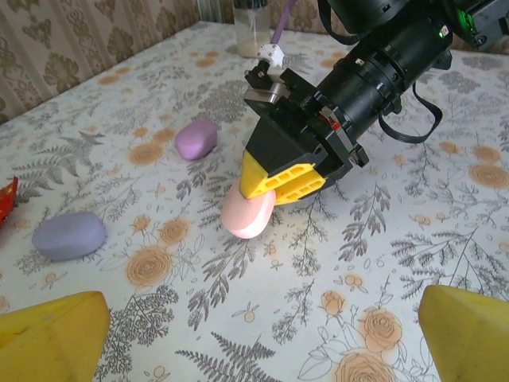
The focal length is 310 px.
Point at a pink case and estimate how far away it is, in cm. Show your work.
Position in the image: (248, 213)
Endpoints: (223, 203), (269, 217)
Size in pixels = sqrt((269 - 223)**2 + (217 - 203)**2) = 48 px
Physical size ~ 4.4 cm
Distance = focal length * physical size / size in pixels = 310 * 4.4 / 48 = 28.4 cm
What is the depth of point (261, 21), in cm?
55.8
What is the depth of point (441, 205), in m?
0.305
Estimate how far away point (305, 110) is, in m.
0.228
